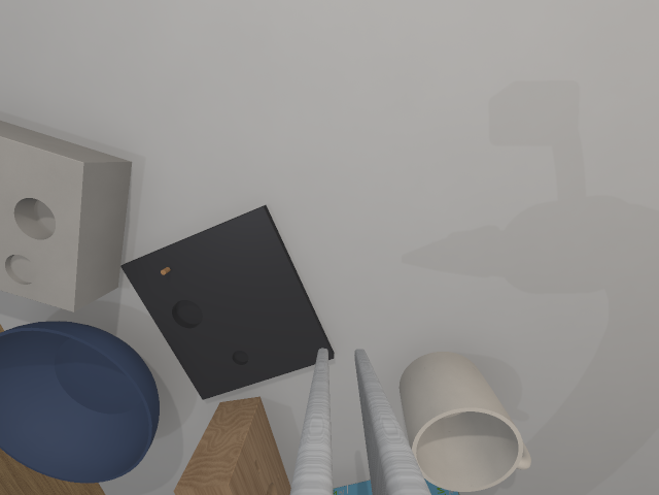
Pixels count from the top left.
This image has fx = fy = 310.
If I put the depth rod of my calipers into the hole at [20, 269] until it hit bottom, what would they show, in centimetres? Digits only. 0.4
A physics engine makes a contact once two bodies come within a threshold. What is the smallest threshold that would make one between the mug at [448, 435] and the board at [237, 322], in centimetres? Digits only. 7.1
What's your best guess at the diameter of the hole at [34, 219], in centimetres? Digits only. 3.2
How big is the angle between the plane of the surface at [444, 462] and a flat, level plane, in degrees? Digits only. 90
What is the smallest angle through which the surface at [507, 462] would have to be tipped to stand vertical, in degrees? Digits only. 1
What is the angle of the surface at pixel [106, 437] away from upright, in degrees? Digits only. 45
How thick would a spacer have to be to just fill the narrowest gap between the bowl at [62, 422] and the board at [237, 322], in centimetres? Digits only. 2.4
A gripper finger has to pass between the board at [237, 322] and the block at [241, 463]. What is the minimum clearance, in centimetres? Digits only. 1.5
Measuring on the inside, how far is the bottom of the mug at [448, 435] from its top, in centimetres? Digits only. 6.9
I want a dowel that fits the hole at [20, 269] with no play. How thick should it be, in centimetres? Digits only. 2.5
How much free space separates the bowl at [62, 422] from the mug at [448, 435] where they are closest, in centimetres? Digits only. 22.3
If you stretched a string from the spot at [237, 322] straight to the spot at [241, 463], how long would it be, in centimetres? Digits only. 11.7
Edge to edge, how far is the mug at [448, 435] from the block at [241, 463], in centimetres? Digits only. 14.2
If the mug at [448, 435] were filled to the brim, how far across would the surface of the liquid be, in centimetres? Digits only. 7.7
